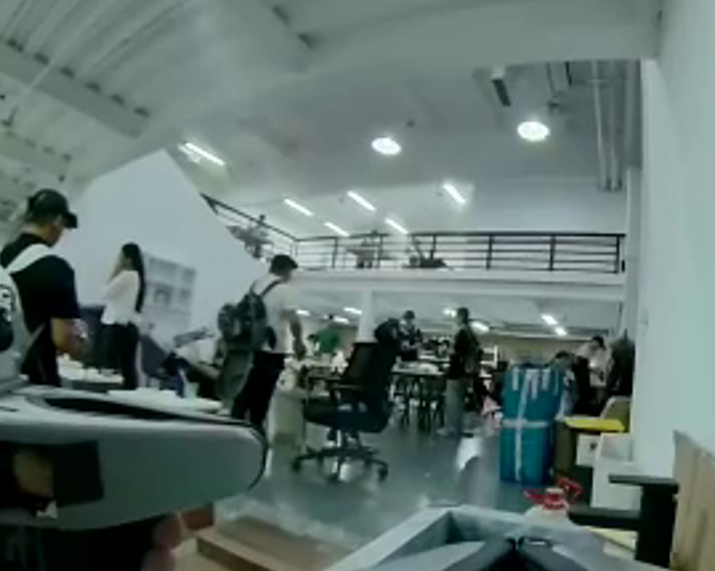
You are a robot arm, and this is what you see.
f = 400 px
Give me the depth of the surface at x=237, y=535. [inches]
approx. 73.5 in
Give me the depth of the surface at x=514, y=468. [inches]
approx. 102.9 in
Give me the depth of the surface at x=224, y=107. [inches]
approx. 112.8 in
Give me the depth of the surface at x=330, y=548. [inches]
approx. 68.5 in
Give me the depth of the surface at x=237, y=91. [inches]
approx. 106.2 in
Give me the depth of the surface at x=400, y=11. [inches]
approx. 79.5 in
